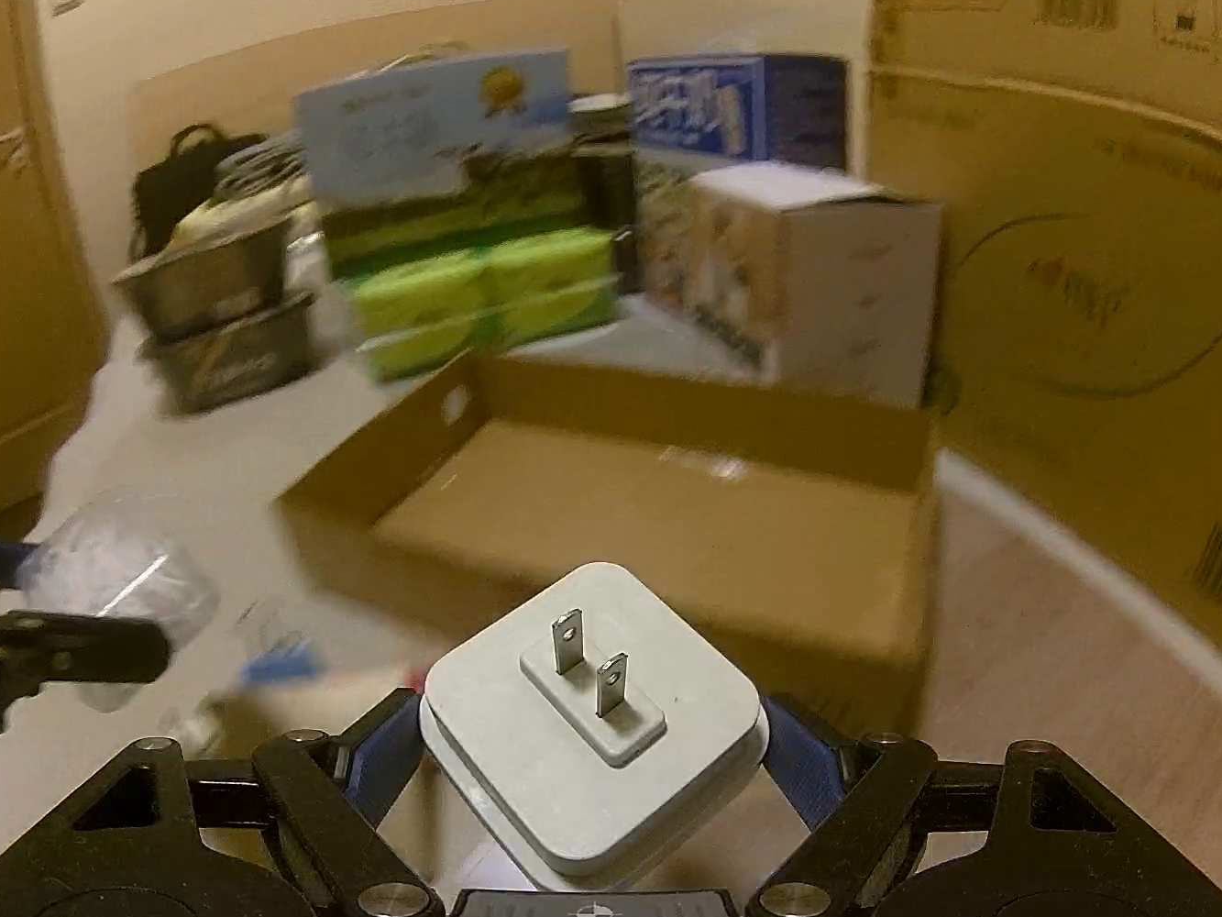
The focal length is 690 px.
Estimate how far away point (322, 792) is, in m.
0.077
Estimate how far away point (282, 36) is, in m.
1.211
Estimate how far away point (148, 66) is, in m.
1.095
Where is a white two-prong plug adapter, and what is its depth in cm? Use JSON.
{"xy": [592, 729], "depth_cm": 11.1}
